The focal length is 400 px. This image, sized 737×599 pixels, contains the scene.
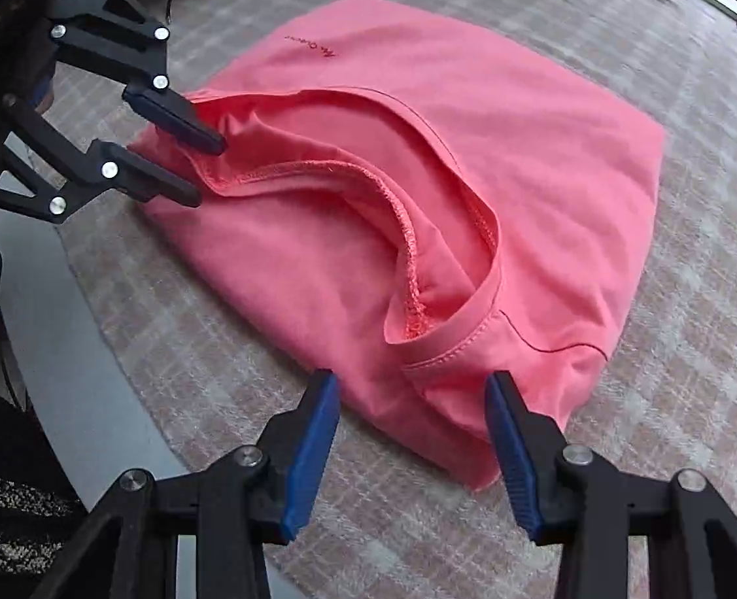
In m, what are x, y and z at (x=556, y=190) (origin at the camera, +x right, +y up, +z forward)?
(0.079, 0.046, 0.151)

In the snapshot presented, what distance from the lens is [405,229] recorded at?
0.454 feet

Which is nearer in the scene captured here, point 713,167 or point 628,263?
point 628,263

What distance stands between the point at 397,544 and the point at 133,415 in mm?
130

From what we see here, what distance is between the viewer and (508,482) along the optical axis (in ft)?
0.276

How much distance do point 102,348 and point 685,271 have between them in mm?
303

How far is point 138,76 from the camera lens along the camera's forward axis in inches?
5.20

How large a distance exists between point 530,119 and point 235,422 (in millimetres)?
193

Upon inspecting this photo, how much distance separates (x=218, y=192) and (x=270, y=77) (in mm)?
79

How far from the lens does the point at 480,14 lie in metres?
0.242

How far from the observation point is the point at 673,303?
0.151m

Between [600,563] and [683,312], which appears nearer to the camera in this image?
[600,563]

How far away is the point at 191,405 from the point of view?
15.9 centimetres

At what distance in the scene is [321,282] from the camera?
0.157 m

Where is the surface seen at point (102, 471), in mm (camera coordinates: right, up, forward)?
(-133, -86, 151)

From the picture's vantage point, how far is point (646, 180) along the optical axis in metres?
0.153

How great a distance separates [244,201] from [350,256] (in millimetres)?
60

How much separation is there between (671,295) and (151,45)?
0.272 metres

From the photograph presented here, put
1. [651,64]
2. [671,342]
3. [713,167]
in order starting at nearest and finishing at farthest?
[671,342] < [713,167] < [651,64]

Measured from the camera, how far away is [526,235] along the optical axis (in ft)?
0.474

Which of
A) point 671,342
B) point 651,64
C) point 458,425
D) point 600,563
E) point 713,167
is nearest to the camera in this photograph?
point 600,563

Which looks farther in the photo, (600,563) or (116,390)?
(116,390)

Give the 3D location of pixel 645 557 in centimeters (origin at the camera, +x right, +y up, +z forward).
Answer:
(11.3, -11.4, 11.2)
